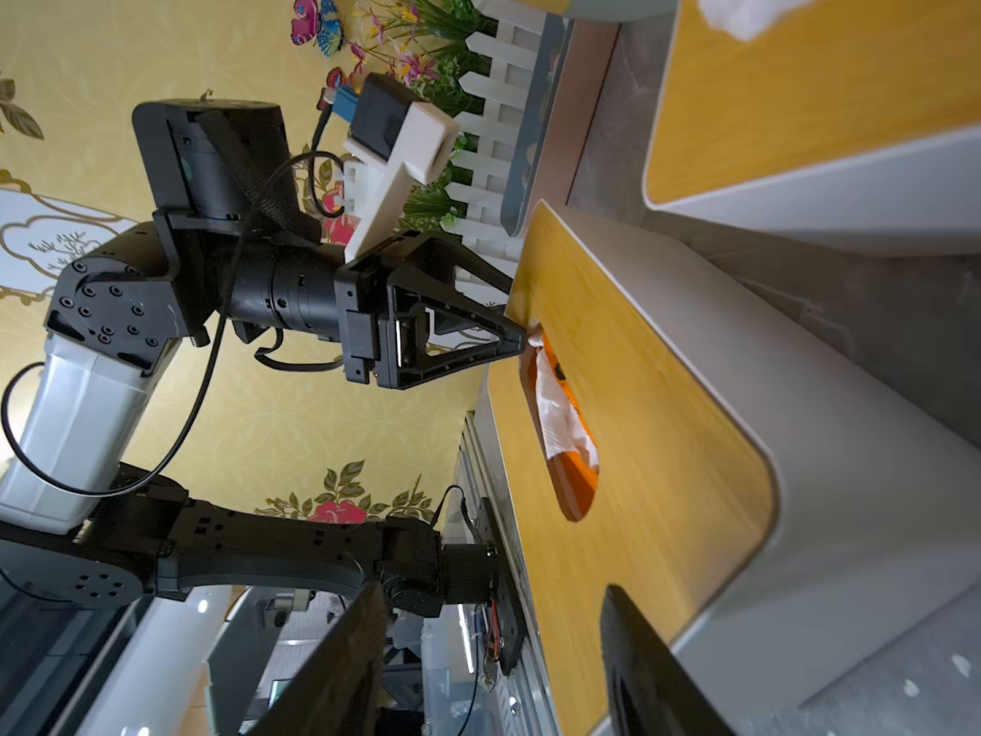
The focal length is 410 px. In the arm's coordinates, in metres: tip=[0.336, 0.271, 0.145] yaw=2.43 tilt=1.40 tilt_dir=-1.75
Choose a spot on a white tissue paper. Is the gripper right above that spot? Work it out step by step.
White tissue paper: pixel (564, 433)
Going straight down, the gripper lands at: (858, 617)
Error right in the image ≈ -0.041 m
Error up in the image ≈ 0.063 m
Image right, in the arm's axes = (cos(yaw), sin(yaw)) = (cos(2.43), sin(2.43)) = (-0.757, 0.653)
Image up, in the arm's axes = (-sin(yaw), cos(yaw)) = (-0.653, -0.757)
Move = error right · image right + error up · image up = -0.041 · (-0.757, 0.653) + 0.063 · (-0.653, -0.757) = (-0.010, -0.074) m
Target = tip + move = (0.336, 0.271) + (-0.010, -0.074) = (0.326, 0.197) m
Length of the move = √((-0.010)² + (-0.074)²) = 0.075 m
Lined up (within 0.02 m)? 0.075 ≥ 0.02, so no
